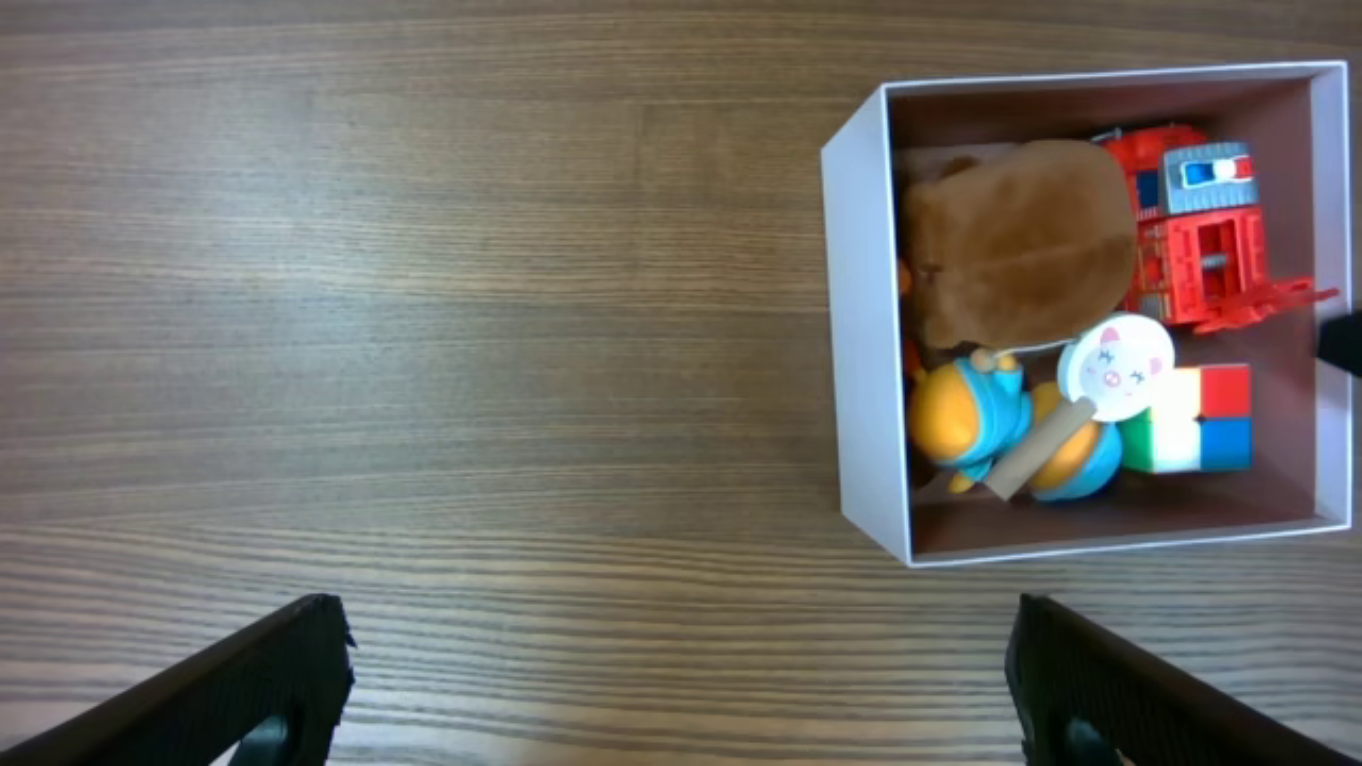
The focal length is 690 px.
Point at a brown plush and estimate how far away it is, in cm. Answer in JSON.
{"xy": [1018, 226], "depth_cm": 28.6}
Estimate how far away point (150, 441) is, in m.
0.344
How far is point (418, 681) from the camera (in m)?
0.357
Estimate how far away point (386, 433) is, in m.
0.350
